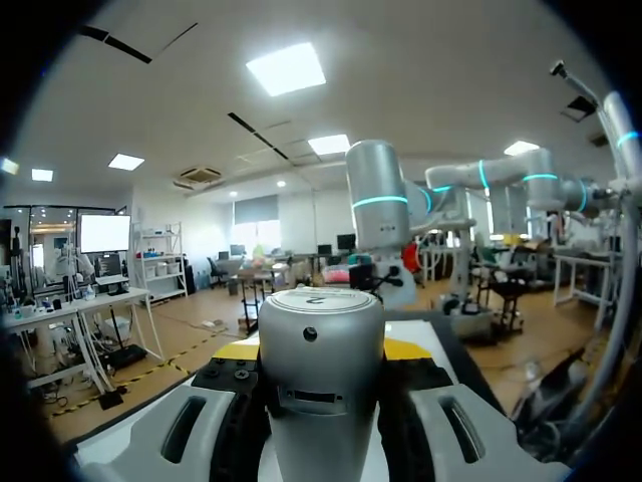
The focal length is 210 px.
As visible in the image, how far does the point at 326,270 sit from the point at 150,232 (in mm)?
4172

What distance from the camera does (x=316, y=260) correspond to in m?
5.142

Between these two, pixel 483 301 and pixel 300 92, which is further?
pixel 483 301

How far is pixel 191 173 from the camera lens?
3.378m

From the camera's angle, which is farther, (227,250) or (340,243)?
(227,250)

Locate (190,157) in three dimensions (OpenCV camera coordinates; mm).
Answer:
(-2243, -1506, 2751)

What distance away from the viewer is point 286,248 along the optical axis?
17.634 ft

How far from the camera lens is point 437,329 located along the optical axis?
1.936 ft

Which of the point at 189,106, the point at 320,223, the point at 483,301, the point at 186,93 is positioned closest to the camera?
the point at 186,93

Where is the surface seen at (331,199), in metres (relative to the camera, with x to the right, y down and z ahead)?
(0.138, -1.222, 5.208)

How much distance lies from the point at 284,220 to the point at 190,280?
287.7cm

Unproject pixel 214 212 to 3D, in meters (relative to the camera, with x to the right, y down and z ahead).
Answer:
(-3.260, -1.050, 5.537)

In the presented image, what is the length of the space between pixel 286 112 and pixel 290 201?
3.222 m

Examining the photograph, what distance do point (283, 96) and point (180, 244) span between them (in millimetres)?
4070

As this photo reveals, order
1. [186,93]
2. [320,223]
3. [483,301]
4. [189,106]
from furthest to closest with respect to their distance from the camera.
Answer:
1. [320,223]
2. [483,301]
3. [189,106]
4. [186,93]

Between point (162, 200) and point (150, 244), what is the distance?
1.090m

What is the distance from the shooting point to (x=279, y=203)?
17.530 ft

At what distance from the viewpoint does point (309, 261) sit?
15.878ft

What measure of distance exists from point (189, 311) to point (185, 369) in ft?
6.502

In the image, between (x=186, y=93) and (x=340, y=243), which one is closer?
(x=186, y=93)

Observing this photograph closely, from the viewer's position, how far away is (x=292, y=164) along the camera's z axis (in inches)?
154.47

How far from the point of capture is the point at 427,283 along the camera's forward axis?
4094mm

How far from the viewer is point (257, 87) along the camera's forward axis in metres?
1.586
